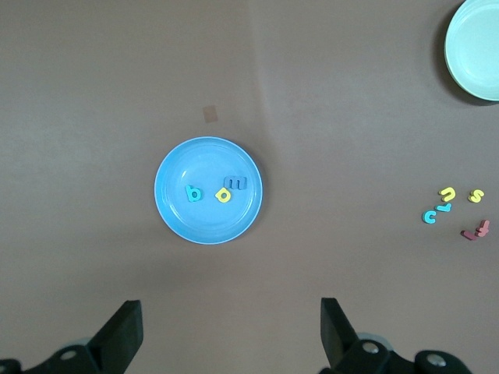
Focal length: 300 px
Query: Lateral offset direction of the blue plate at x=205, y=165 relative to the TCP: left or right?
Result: Should be left.
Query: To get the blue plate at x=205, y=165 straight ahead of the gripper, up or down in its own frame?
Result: Go up.
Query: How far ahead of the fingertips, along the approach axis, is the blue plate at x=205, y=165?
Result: The blue plate at x=205, y=165 is 41 centimeters ahead.
